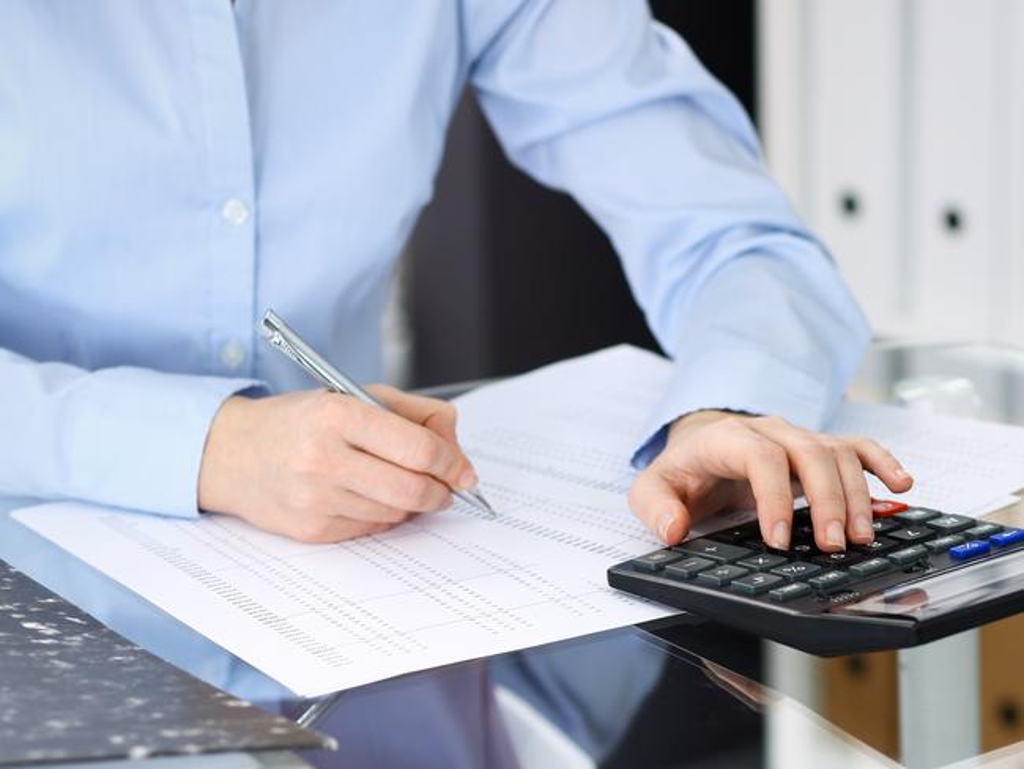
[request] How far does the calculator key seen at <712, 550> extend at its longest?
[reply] 30 mm
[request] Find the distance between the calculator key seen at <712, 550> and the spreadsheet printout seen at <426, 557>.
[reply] 129 mm
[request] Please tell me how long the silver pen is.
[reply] 131 mm
